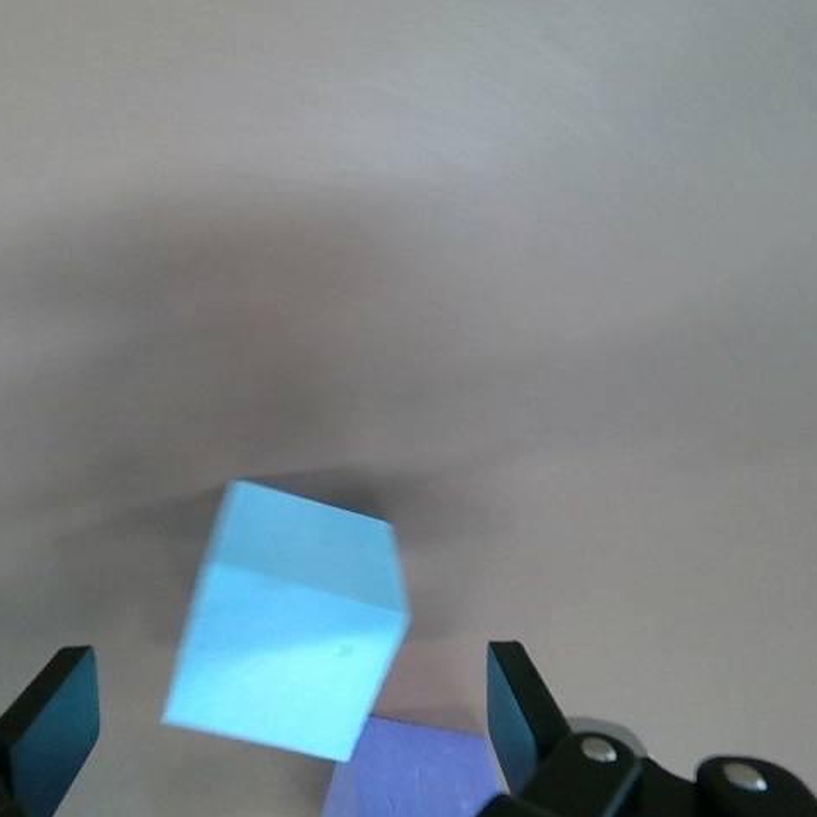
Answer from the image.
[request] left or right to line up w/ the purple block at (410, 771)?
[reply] right
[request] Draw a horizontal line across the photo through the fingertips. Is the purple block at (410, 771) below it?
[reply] yes
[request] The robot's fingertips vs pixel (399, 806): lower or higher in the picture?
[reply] higher
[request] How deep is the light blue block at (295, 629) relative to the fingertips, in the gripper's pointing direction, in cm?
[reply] about 4.4 cm
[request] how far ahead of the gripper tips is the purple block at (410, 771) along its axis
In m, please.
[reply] about 0.085 m
